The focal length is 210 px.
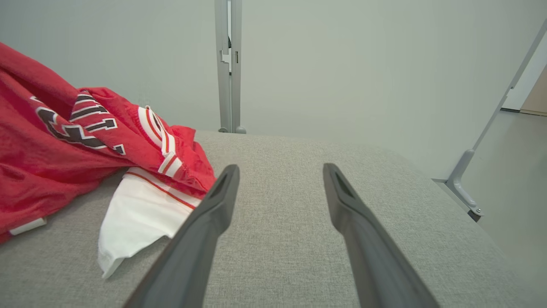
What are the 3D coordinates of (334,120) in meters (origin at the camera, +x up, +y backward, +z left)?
(0.123, -0.789, -0.228)

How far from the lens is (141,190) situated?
0.807ft

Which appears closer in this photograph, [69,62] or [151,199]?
[151,199]

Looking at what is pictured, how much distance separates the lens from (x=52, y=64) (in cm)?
66.8

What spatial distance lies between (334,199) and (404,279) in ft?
0.117

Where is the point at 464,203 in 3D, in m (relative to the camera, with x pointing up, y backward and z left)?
(-0.211, -0.861, -0.803)

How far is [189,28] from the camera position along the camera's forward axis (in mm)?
635

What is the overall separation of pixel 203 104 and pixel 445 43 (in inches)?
32.69

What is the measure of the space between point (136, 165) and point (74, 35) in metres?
0.699

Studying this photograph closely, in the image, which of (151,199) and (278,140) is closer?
(151,199)

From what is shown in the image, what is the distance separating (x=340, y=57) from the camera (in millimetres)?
684

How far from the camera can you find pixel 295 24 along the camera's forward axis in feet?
2.096

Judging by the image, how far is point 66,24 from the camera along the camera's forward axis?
614 mm

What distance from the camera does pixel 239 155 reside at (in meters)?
0.376

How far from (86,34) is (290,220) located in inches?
33.28

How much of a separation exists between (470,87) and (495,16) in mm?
221

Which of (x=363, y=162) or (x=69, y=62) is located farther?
(x=69, y=62)

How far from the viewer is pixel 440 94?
0.733 m

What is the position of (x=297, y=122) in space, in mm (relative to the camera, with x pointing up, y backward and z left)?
(116, -795, -91)

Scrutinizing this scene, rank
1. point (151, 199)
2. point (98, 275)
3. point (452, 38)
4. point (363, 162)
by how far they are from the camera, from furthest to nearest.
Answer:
point (452, 38) > point (363, 162) > point (151, 199) > point (98, 275)

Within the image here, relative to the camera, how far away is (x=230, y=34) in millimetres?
654

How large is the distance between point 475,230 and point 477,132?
74.9 centimetres

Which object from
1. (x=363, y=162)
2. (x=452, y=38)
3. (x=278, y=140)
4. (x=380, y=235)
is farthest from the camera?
(x=452, y=38)
